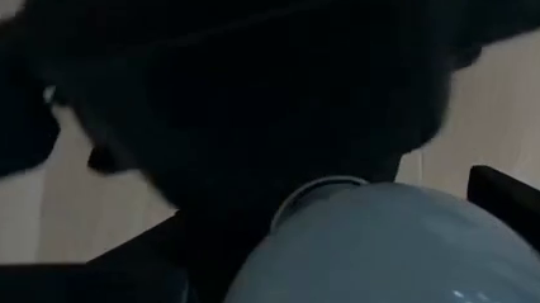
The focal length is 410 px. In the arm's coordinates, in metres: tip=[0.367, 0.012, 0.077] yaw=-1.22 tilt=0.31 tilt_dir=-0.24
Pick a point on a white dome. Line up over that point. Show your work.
White dome: at (399, 257)
Spot straight below the gripper: (371, 185)
Offset right in the picture: about -0.008 m, ignoring height (the point only appears right of the landing spot because of the viewpoint)
Offset up in the picture: about 0.003 m
Picture right, in the arm's axes = (cos(yaw), sin(yaw)) = (cos(-1.22), sin(-1.22)) = (0.344, -0.939)
Picture up, in the arm's axes = (-sin(yaw), cos(yaw)) = (0.939, 0.344)
Move = offset right * picture right + offset up * picture up = -0.008 * (0.344, -0.939) + 0.003 * (0.939, 0.344) = (0.000, 0.009) m
New position = tip + move = (0.367, 0.012) + (0.000, 0.009) = (0.367, 0.021) m
Distance to move = sqrt(0.000^2 + 0.009^2) = 0.009 m
Lined up to begin with (within 0.02 m)? 0.009 < 0.02, so yes
